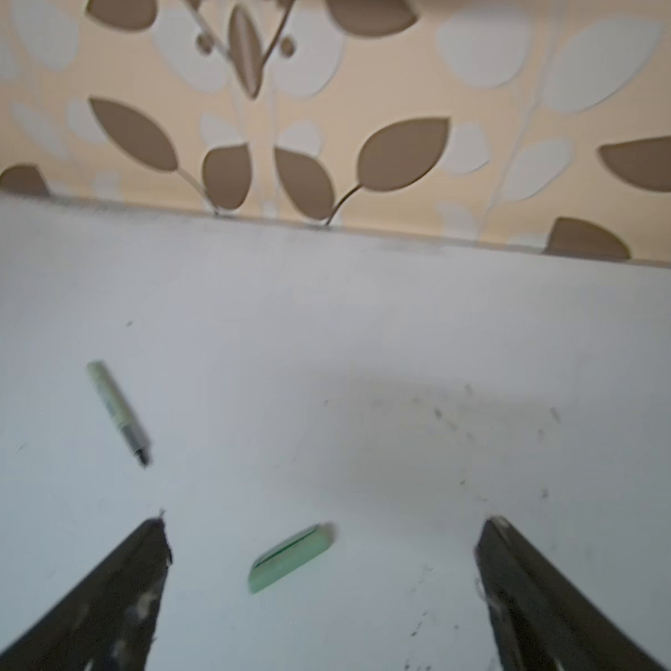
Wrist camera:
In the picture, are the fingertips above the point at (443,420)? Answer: no
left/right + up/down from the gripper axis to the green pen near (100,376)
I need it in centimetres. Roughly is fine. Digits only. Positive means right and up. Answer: (-22, -11)
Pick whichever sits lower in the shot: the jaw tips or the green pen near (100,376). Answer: the jaw tips
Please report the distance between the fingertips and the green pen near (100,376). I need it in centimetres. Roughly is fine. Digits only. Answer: 34
